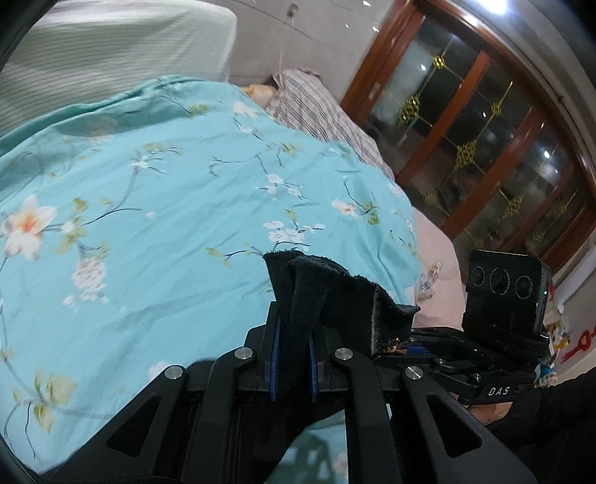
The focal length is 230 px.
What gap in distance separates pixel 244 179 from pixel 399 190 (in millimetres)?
411

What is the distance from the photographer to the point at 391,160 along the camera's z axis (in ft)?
6.132

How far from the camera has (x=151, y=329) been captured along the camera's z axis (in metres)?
0.179

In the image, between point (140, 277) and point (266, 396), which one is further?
point (140, 277)

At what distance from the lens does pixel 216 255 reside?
253 millimetres

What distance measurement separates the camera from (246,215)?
0.308m

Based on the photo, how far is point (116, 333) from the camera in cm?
15.9

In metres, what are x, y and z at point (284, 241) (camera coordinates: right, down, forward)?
(-0.012, -0.012, 0.304)

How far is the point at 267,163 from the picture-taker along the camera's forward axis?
0.399 m

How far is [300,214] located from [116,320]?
28.8cm

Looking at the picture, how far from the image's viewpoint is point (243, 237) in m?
0.283

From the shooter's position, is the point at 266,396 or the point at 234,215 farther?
the point at 234,215

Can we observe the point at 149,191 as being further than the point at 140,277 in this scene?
Yes

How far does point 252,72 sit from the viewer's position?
3.266ft

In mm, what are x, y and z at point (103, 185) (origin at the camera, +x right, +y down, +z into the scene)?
(-268, -93, 232)

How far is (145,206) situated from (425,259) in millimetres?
1339

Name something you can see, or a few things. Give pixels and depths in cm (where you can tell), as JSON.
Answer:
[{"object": "striped pillow", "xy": [309, 108], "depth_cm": 118.9}, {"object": "black pants", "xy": [335, 294], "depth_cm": 9.9}, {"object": "turquoise floral quilt", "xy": [168, 209], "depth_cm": 26.0}, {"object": "wooden glass-door cabinet", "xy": [484, 142]}]

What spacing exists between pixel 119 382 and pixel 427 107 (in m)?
2.128
